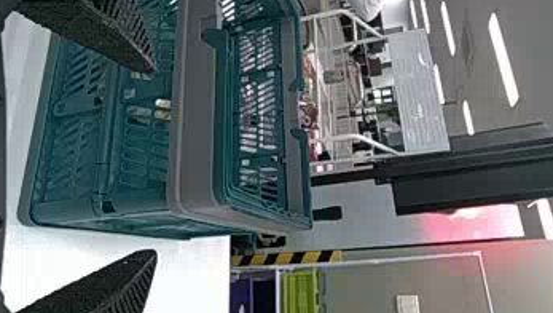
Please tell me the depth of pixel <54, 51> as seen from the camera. 44.7 cm
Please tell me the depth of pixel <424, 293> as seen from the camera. 198.8 cm
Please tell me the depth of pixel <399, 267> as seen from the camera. 208.6 cm
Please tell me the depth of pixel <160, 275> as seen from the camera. 57.8 cm
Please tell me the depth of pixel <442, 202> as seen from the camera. 151.8 cm
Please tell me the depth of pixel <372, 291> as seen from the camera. 209.9 cm
